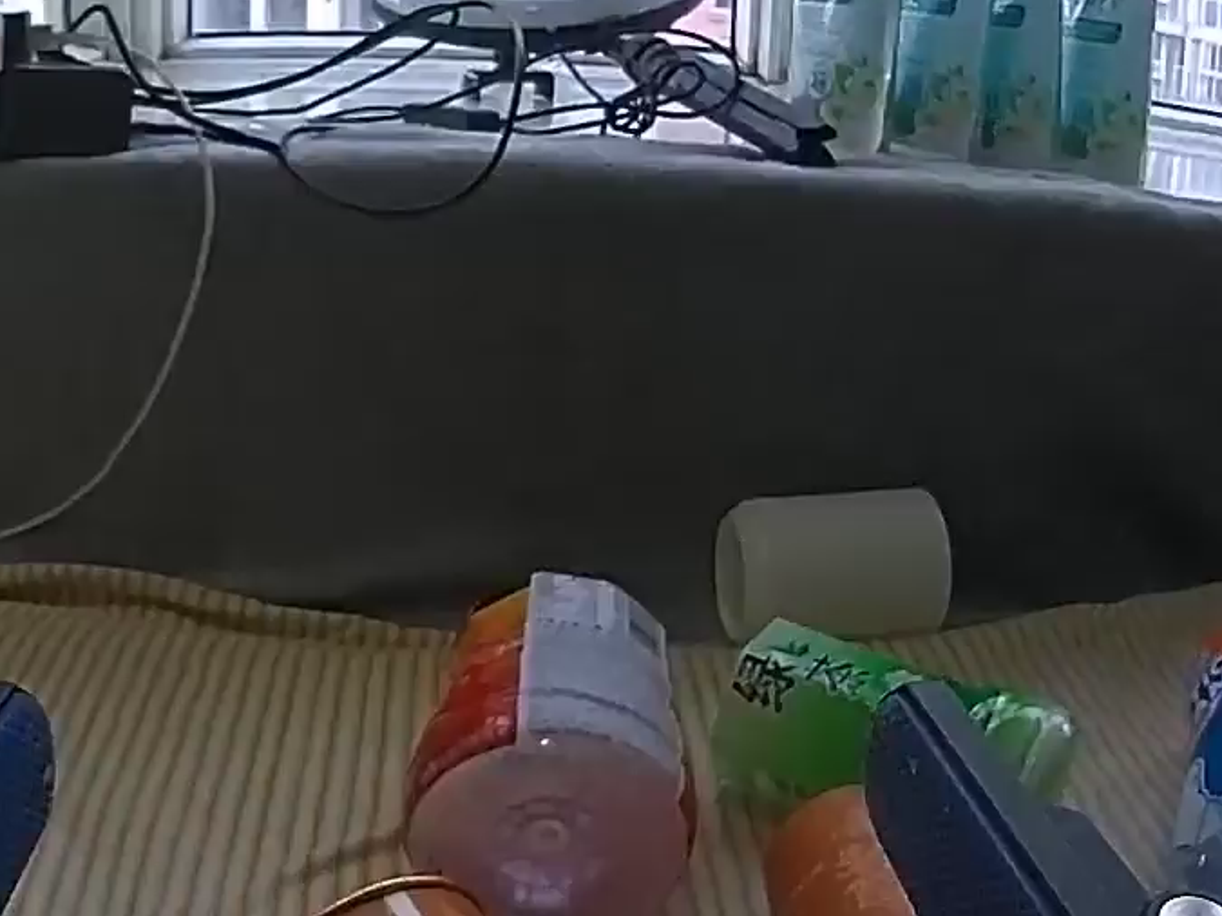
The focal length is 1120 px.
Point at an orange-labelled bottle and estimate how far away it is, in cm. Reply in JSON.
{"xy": [562, 777], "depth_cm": 28.2}
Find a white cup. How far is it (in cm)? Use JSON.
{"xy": [833, 560], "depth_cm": 46.2}
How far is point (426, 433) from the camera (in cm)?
49.4
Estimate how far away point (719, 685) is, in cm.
43.3
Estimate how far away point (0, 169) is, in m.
0.474
